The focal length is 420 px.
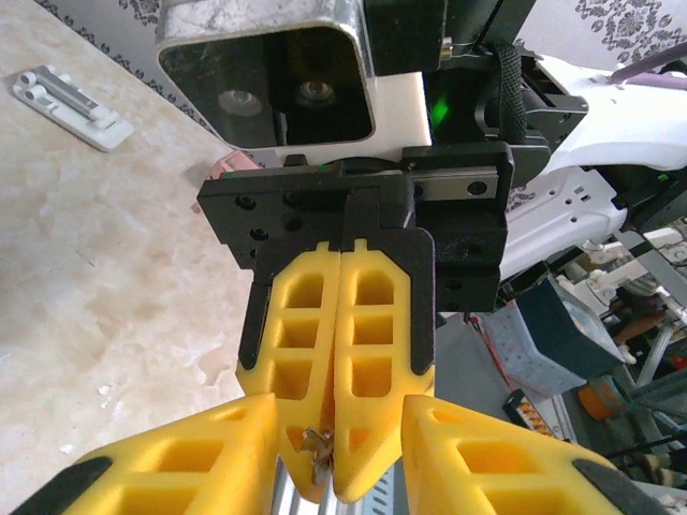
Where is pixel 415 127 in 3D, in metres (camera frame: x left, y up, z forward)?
(-0.025, 0.042, 0.131)

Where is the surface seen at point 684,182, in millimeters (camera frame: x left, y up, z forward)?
(-289, 65, 346)

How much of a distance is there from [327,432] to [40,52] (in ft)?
2.014

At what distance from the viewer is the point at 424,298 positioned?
0.363 ft

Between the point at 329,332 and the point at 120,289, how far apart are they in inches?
13.24

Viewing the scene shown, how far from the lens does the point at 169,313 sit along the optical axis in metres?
0.403

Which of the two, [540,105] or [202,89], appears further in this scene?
[540,105]

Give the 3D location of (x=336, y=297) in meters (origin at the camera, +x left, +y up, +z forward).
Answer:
(0.000, -0.010, 0.116)

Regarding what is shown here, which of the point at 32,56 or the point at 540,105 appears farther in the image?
the point at 32,56

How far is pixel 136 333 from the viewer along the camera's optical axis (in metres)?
0.370

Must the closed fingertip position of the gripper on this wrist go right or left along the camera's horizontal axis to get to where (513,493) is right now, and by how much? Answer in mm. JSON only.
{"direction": "right", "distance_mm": 24}

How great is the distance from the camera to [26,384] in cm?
29.5

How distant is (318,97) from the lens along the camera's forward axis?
9.8cm

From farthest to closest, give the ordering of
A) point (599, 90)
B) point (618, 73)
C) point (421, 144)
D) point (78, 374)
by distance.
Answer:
1. point (78, 374)
2. point (618, 73)
3. point (599, 90)
4. point (421, 144)

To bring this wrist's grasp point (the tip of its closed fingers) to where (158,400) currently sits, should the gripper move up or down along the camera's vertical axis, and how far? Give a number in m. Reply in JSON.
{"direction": "down", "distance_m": 0.081}

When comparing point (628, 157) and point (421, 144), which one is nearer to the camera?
point (421, 144)

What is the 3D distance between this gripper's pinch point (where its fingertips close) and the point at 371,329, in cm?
2.7

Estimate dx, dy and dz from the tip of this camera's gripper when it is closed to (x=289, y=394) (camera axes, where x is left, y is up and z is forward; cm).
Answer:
(1.4, -0.3, 2.4)

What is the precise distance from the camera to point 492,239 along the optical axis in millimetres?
146

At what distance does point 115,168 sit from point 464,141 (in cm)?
40.9

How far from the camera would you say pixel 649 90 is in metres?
0.296

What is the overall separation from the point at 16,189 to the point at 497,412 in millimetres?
688

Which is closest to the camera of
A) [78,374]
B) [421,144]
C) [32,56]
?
[421,144]

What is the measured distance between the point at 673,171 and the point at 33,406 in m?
0.525

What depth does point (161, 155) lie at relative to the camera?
535 millimetres

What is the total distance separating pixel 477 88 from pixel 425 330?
0.463 feet

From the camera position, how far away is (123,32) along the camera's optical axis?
63.6 centimetres
